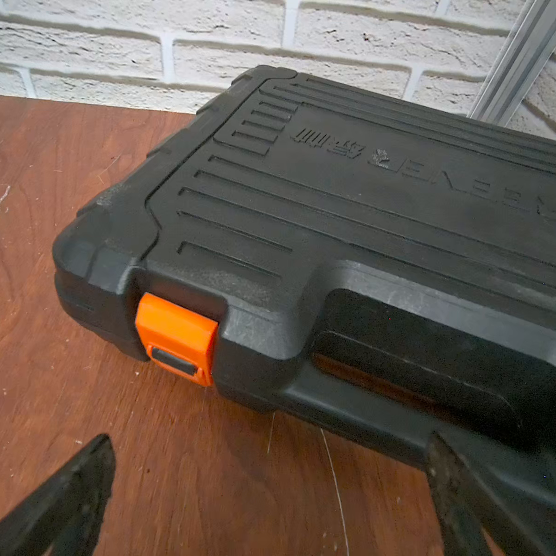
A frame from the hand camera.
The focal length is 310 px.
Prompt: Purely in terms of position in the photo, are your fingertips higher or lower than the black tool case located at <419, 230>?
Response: lower

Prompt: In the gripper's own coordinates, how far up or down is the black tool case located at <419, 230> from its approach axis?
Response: up: 1.3 inches

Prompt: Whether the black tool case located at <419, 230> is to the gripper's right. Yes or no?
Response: yes

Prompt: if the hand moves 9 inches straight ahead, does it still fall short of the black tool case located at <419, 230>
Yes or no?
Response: no

